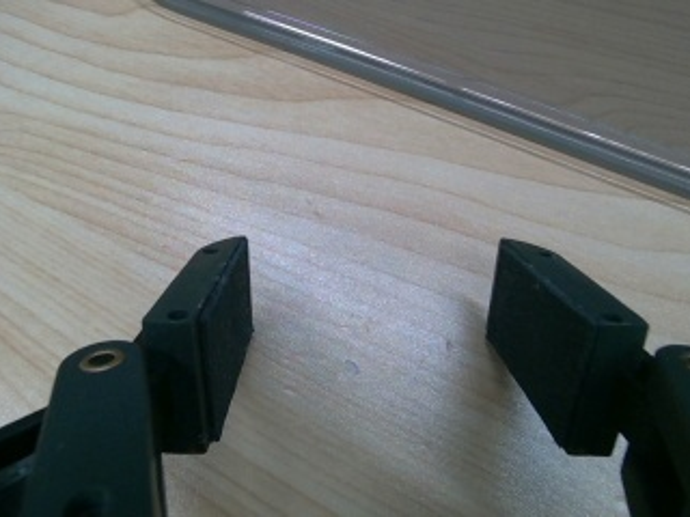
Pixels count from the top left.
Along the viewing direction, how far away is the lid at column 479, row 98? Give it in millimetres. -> It's roughly 147 millimetres from the lens.
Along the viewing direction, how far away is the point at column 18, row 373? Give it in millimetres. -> It's roughly 101 millimetres from the lens.
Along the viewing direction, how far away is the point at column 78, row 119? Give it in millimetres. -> It's roughly 139 millimetres from the lens.
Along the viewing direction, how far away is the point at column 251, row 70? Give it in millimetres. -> It's roughly 151 millimetres from the lens.
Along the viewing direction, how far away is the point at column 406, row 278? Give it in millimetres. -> It's roughly 116 millimetres from the lens.
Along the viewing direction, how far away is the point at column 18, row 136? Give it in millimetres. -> It's roughly 135 millimetres from the lens.
